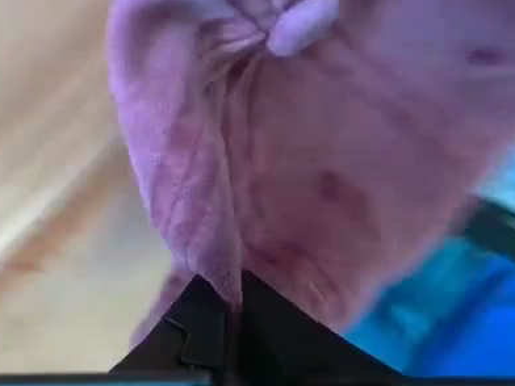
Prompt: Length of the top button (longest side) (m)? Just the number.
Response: 0.025

